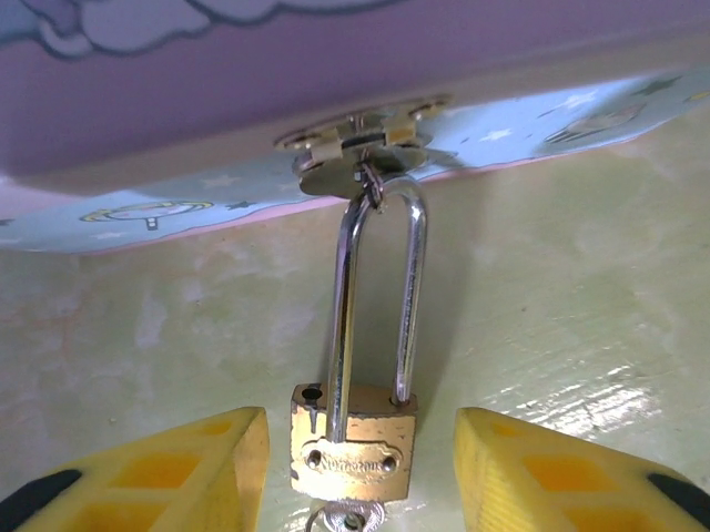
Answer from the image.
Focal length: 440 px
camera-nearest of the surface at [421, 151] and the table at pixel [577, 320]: surface at [421, 151]
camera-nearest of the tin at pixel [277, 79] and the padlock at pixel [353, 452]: tin
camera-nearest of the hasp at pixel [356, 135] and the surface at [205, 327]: hasp at pixel [356, 135]
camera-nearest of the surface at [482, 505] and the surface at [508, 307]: surface at [482, 505]
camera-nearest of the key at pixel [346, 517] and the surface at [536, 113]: surface at [536, 113]
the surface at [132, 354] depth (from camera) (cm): 12
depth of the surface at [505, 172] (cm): 12
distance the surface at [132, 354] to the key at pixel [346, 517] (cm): 7
